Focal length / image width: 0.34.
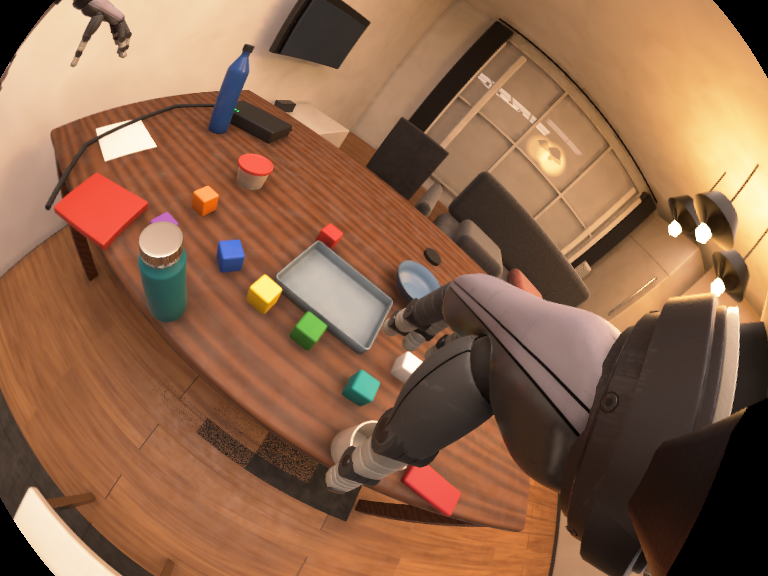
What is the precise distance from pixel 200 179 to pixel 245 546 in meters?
1.21

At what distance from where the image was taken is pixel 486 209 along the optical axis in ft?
7.87

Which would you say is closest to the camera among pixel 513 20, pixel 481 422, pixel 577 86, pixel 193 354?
pixel 481 422

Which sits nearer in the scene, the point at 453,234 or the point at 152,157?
the point at 152,157

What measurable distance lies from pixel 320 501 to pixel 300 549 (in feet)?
0.80

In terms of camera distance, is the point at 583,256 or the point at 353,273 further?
the point at 583,256

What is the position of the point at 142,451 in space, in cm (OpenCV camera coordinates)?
(-87.1, 59.0, 52.7)

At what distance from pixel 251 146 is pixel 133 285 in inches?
23.24

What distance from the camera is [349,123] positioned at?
3245 millimetres

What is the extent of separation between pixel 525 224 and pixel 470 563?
2.82 metres

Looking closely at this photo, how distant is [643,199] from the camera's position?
2328 millimetres

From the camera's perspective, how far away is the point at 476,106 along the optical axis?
2.66 metres

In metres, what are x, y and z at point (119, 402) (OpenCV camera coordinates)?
(-0.994, 0.430, 0.561)

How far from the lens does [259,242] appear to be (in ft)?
1.66

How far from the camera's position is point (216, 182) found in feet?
1.70

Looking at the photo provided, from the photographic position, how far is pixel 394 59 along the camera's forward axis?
99.78 inches

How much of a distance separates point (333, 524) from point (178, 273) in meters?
1.12

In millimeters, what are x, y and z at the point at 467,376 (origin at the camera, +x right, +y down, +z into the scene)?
(24, 25, 70)

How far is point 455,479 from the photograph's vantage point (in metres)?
0.43

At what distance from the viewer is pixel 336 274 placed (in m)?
0.58

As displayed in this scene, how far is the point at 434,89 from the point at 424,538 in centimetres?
423.6

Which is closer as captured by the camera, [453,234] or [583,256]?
[453,234]

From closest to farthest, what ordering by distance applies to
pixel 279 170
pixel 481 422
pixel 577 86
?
pixel 481 422
pixel 279 170
pixel 577 86
